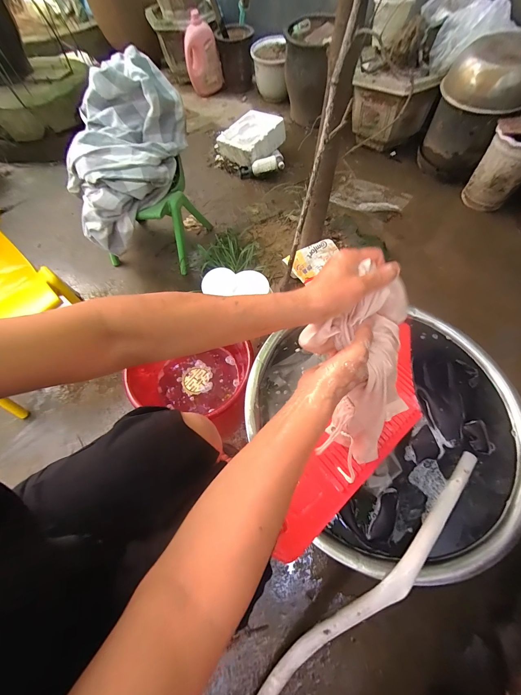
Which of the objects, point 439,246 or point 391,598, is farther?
point 439,246

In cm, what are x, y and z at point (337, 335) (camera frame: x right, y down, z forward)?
(9.9, -1.6, 35.7)

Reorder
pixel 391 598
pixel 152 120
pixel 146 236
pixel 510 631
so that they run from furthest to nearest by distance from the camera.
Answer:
pixel 146 236, pixel 152 120, pixel 510 631, pixel 391 598

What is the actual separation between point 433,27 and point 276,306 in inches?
68.47

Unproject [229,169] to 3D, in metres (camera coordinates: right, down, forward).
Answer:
(-0.168, -0.969, 1.511)

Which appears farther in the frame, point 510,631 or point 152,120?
point 152,120

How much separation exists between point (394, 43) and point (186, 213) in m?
1.182

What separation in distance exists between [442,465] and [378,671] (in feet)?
1.436

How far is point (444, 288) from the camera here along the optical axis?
149.9cm

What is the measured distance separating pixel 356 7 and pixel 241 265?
63.5 cm

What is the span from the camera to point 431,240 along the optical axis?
4.724 ft

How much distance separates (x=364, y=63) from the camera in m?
1.351

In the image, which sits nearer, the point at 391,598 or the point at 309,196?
the point at 391,598

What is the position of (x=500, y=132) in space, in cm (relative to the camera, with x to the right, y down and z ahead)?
(90.7, -81.0, 104.5)

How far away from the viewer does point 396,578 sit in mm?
486

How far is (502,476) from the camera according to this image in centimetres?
61.5

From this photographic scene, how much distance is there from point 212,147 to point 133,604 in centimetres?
186.5

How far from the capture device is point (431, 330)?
76.3 centimetres

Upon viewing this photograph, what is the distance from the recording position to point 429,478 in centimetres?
59.4

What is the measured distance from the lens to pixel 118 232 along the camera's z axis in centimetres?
90.5

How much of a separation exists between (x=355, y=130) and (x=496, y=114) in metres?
0.640

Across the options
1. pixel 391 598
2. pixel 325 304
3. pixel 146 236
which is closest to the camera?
pixel 325 304

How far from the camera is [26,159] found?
132.8 centimetres
